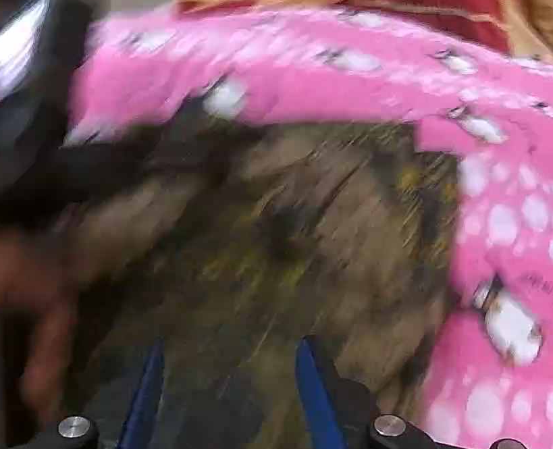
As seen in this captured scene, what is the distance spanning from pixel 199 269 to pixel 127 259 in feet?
0.112

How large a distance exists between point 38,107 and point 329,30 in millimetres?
333

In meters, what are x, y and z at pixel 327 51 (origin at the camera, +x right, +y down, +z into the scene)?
(0.047, -0.148, 0.337)

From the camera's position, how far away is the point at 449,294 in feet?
0.642

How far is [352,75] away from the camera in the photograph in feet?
0.998

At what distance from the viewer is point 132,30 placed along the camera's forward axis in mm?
385

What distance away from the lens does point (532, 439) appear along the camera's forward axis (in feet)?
0.465

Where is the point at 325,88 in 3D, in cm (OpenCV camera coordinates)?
(3.7, -9.8, 29.2)

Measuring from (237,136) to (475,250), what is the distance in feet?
0.488

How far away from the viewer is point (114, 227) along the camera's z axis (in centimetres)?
19.0

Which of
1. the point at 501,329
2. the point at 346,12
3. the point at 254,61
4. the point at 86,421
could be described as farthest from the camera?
the point at 346,12

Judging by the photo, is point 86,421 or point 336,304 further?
point 336,304

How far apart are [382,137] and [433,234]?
0.222 feet

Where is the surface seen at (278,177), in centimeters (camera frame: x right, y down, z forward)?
(0.1, -2.4, 21.5)

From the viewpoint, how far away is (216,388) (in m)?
0.137

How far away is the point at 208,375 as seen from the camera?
0.141 m

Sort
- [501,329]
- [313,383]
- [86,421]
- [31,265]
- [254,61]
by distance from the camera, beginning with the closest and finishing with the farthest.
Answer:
[86,421] → [313,383] → [31,265] → [501,329] → [254,61]

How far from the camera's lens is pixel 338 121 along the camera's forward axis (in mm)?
248

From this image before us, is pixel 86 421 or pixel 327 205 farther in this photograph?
pixel 327 205

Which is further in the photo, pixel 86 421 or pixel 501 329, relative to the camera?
pixel 501 329

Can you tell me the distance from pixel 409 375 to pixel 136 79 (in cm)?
30.5

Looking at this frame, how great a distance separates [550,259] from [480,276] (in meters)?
0.050

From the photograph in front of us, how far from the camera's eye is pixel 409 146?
234mm
